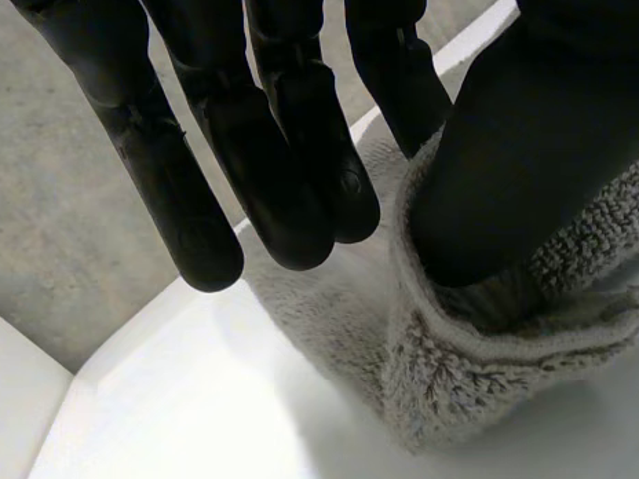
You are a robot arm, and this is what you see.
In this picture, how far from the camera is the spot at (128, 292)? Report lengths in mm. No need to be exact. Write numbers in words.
Six hundred eight millimetres.

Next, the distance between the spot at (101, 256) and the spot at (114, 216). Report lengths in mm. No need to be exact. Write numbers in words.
Forty-six millimetres.

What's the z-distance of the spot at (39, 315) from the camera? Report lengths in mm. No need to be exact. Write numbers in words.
Five hundred ninety-two millimetres.

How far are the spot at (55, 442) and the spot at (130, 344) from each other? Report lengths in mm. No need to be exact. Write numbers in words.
One hundred ten millimetres.

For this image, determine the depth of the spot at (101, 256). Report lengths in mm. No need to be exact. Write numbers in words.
Five hundred ninety-five millimetres.

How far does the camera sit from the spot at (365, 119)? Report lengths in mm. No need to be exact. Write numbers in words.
Six hundred nine millimetres.

